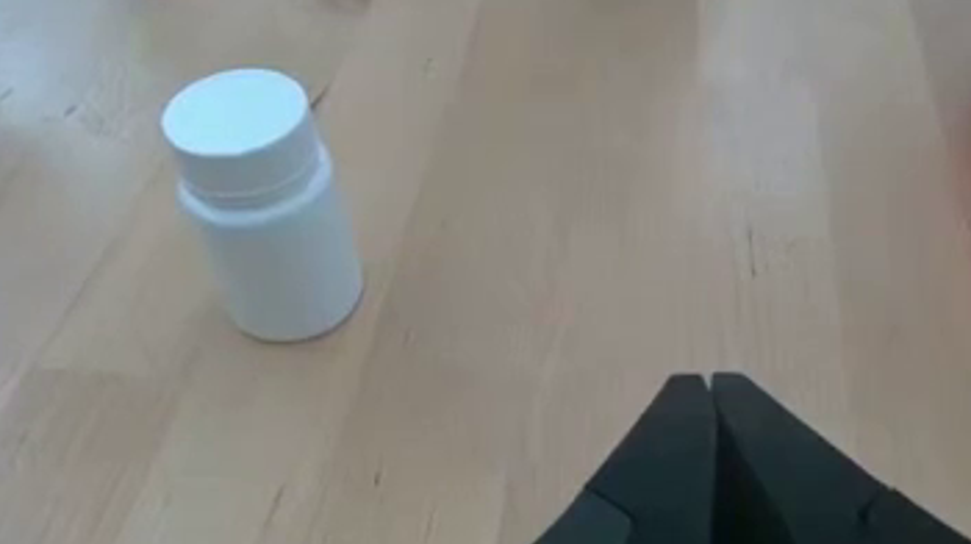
**Question:** Is it left or right that the white cap at pixel (239, 134) needs to move in order to be horizontally centred in the image?
**Answer:** right

**Question:** Does the white cap at pixel (239, 134) come in narrower than 20mm? True or false?
**Answer:** false

